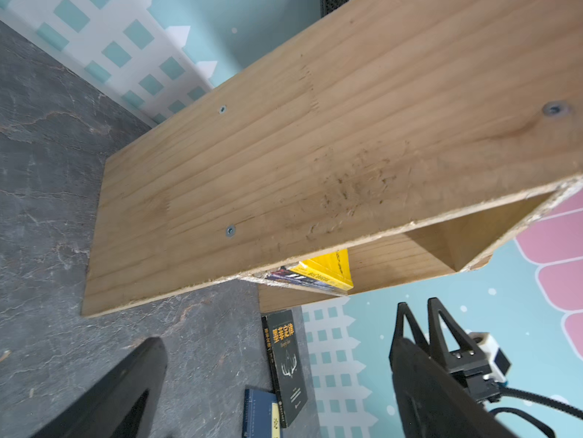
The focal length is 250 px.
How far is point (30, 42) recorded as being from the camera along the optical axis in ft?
0.928

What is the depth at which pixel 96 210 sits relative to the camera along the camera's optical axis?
306 mm

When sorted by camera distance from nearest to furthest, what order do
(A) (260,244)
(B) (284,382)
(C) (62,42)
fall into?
(A) (260,244) < (C) (62,42) < (B) (284,382)

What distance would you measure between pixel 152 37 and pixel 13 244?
308mm

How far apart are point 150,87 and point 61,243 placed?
0.932ft

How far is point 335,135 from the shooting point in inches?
7.47

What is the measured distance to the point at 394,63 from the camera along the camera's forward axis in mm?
185

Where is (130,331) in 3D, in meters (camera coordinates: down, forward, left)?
(0.134, 0.308, 0.207)

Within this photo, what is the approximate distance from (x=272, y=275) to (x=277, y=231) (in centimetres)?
4.6

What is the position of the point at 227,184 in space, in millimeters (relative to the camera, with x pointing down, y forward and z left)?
(-30, 224, 60)

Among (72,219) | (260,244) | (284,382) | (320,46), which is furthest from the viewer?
(284,382)

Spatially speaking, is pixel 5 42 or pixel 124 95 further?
pixel 124 95

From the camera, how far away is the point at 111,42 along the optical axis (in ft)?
1.115

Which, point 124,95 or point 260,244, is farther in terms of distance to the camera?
point 124,95

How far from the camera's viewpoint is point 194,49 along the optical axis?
0.375 metres

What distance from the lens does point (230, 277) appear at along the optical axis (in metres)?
0.198

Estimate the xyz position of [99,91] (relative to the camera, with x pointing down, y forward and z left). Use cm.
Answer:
(-18.0, 35.2, 29.3)

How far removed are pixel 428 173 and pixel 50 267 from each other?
360mm

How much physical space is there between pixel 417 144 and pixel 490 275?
73.0 cm

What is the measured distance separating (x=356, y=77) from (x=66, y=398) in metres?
0.386

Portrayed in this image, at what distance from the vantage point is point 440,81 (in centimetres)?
16.8

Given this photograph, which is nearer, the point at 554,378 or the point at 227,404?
the point at 227,404

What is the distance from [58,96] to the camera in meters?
0.296
